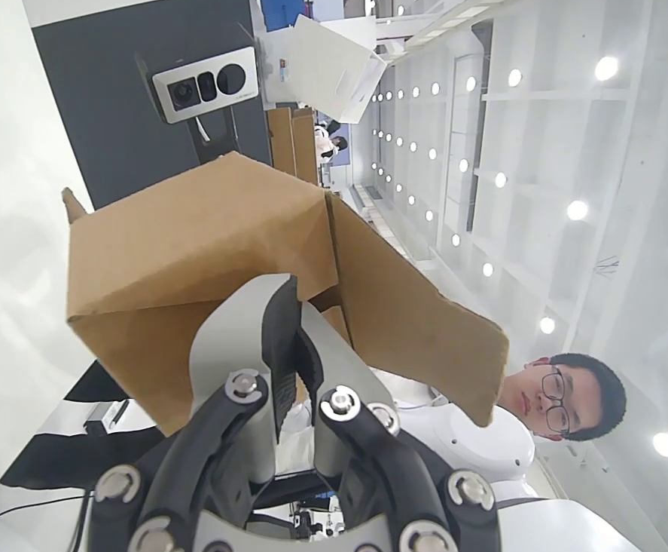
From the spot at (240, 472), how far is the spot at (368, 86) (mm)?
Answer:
1287
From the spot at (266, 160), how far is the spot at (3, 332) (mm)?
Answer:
839
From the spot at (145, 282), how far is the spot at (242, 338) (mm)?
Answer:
36
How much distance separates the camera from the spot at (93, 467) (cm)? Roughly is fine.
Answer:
84
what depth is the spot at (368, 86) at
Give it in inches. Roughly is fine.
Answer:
47
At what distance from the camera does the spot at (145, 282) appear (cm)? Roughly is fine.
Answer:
10
